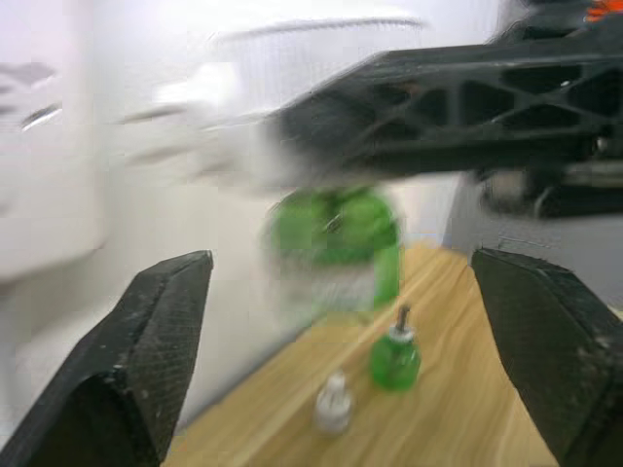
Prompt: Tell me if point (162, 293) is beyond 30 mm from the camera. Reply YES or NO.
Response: YES

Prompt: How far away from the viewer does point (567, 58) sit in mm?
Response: 73

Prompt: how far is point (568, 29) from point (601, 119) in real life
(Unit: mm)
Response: 29

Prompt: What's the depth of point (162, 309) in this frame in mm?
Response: 69

